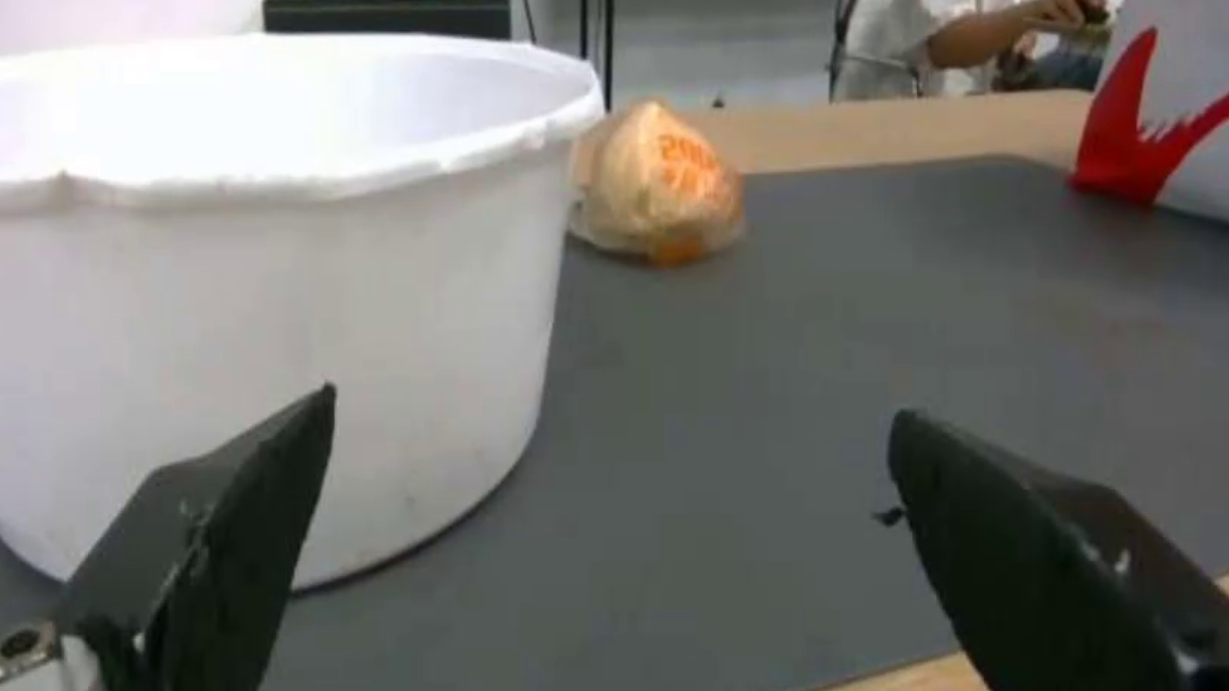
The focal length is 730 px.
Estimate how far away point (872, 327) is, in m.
0.342
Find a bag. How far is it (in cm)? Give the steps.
Pixel: (660, 200)
Edge pixels: (592, 164), (742, 209)
Apparent size = √((742 − 592)² + (209 − 164)²) = 157 px
True size ≈ 8.4 cm
Distance = focal length × true size / apparent size = 730 × 8.4 / 157 = 39.1 cm
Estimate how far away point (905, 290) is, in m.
0.375
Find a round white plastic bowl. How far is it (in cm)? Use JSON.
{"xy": [123, 248], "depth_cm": 14.1}
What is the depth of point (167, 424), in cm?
16.0
